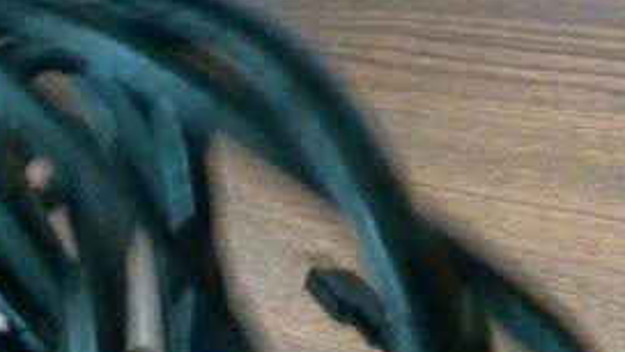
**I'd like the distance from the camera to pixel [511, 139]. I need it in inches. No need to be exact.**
Around 17 in.

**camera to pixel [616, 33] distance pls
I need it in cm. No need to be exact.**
Around 42 cm.

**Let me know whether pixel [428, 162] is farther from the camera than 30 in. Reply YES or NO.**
NO.

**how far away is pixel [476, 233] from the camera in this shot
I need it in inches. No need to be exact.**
Around 16 in.

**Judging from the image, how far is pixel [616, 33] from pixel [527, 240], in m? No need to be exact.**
Around 0.12 m.

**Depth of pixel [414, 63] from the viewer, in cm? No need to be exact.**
Around 47 cm.

